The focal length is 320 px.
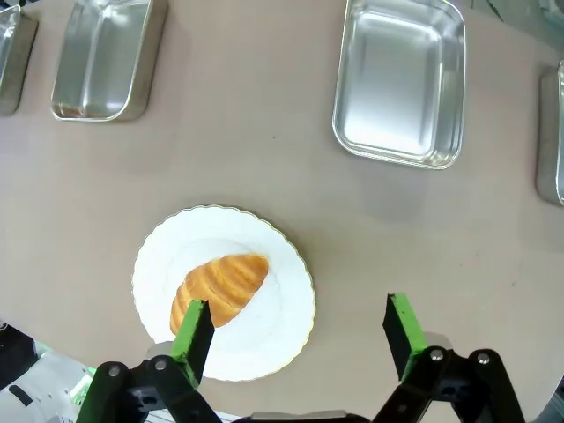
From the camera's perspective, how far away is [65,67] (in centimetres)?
30.1

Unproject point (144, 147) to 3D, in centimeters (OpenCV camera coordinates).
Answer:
(-16.5, -8.4, 34.8)

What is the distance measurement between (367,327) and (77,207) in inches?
15.96

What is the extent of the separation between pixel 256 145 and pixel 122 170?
17.1 cm

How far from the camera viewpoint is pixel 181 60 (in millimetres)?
329

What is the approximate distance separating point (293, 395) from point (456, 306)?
0.781 ft

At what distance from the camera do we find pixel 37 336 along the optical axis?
16.43 inches

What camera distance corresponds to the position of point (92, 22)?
0.315 m

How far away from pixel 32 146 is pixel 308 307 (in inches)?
17.95

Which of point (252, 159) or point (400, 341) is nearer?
point (400, 341)

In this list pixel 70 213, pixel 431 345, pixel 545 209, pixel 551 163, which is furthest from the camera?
pixel 70 213

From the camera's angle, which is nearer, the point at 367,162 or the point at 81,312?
the point at 367,162

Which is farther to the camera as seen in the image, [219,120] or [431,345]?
[219,120]

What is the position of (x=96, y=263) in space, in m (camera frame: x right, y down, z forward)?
(-0.252, 0.062, 0.377)

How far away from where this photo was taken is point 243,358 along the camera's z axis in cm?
36.5

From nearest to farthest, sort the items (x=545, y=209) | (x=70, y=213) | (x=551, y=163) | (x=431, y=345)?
(x=431, y=345), (x=551, y=163), (x=545, y=209), (x=70, y=213)

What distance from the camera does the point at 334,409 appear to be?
1.232ft

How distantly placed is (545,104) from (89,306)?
0.669 metres

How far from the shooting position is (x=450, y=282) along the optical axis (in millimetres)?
336

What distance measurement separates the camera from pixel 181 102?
1.103 ft

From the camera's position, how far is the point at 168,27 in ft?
1.059

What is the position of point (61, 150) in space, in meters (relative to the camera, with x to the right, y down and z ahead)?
(-0.307, -0.094, 0.360)

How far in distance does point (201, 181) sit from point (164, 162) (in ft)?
0.171
